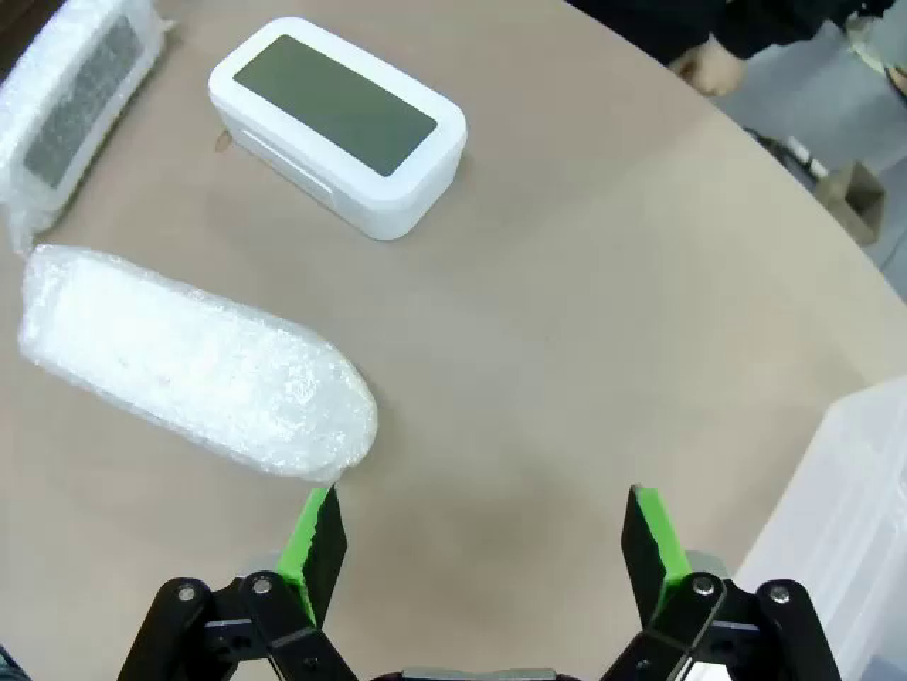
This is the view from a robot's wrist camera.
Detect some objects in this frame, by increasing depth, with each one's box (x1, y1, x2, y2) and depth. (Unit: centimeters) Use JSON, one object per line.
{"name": "bubble wrapped package", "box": [18, 245, 377, 484], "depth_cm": 17.0}
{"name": "translucent plastic box", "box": [734, 377, 907, 681], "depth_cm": 19.2}
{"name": "bubble wrapped package", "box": [0, 0, 166, 254], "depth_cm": 20.0}
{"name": "white digital clock", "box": [208, 17, 466, 240], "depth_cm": 22.5}
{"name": "brown cardboard box", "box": [815, 162, 886, 245], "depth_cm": 126.3}

